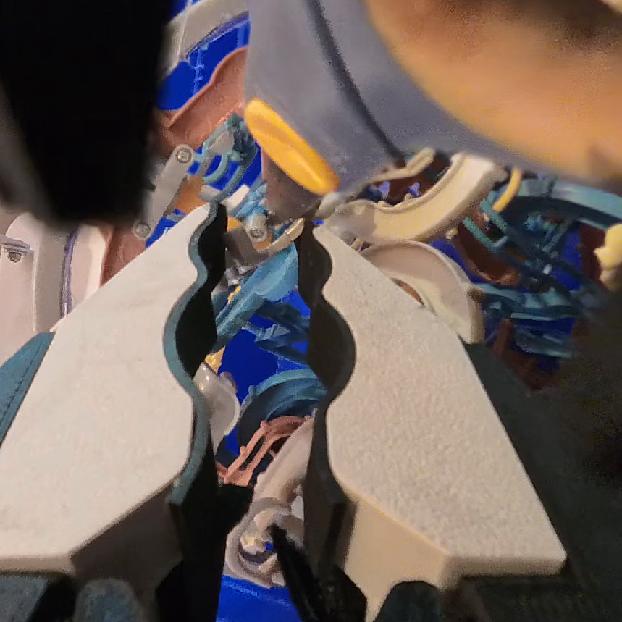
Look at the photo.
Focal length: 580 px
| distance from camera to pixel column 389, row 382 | 9 cm |
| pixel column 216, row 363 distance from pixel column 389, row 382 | 11 cm |
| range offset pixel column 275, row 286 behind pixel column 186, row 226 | 4 cm |
